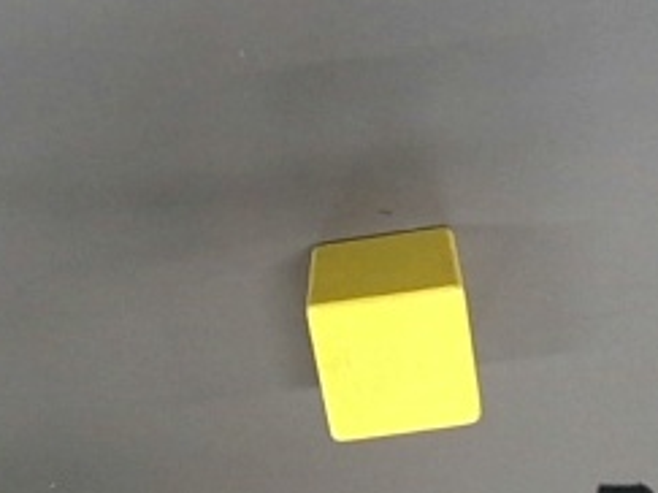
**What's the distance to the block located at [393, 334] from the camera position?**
Looks like 32.7 centimeters.

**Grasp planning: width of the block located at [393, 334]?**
It measures about 5.1 centimeters.

